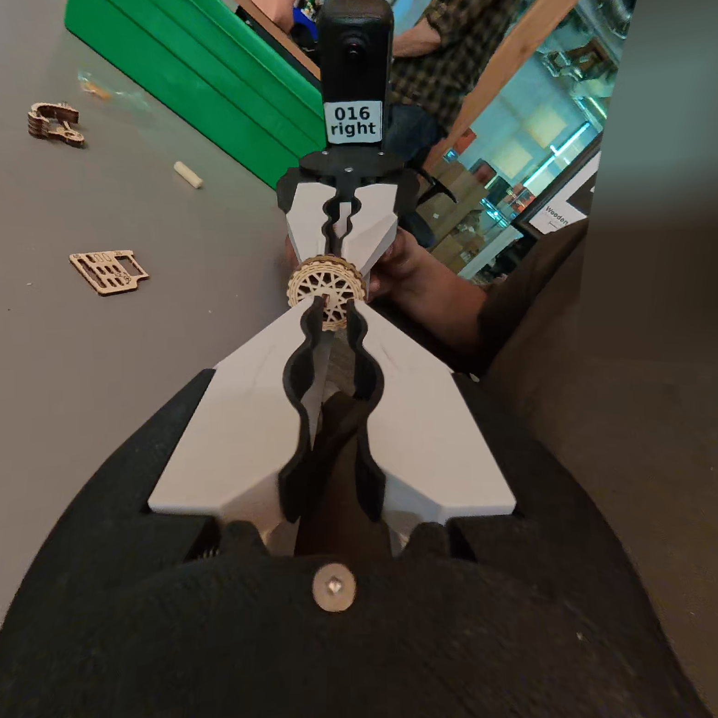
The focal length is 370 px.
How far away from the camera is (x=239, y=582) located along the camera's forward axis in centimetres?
5.2

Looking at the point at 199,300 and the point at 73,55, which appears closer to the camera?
the point at 199,300

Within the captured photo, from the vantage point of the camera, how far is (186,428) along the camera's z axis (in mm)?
78

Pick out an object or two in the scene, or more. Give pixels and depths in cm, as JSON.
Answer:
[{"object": "desk", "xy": [42, 347], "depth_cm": 15.1}]

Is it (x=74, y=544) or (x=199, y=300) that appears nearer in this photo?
(x=74, y=544)

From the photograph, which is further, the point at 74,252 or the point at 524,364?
the point at 524,364

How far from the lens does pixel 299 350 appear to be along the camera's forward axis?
10.1 centimetres

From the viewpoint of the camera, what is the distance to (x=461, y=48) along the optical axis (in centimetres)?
142.0

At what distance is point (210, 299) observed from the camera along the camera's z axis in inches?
9.50

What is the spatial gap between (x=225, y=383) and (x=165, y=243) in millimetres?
203

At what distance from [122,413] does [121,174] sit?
0.202 metres

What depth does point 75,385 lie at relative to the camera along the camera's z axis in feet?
0.495

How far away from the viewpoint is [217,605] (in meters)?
0.050

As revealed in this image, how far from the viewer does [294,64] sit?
138.0 centimetres

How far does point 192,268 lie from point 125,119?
0.623 ft

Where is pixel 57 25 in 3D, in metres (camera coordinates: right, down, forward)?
(-0.302, -0.336, 0.334)

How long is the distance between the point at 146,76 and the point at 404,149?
4.727 feet

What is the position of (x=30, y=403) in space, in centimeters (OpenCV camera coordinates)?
(-12.5, 1.6, 13.6)
